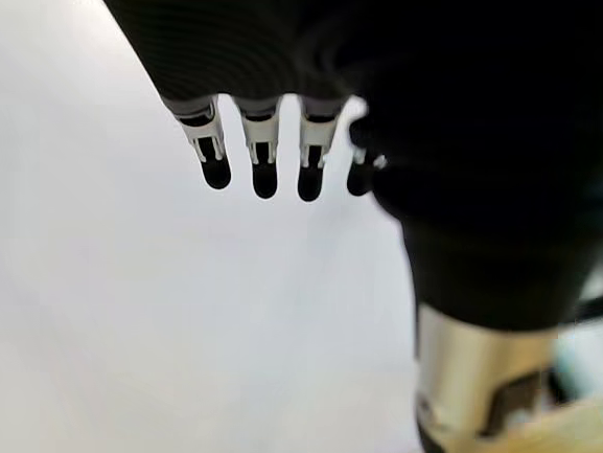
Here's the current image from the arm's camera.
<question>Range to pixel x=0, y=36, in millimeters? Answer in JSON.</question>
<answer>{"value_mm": 390}</answer>
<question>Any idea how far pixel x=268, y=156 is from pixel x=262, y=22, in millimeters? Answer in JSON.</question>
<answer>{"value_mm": 119}</answer>
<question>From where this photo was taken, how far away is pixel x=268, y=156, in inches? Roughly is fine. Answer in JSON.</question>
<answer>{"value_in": 7}</answer>
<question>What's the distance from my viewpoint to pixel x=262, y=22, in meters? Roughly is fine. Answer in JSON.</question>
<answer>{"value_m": 0.06}</answer>
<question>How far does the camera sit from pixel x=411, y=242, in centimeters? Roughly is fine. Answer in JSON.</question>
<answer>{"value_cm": 7}</answer>
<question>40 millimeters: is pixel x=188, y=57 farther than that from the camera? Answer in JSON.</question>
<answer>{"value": true}</answer>
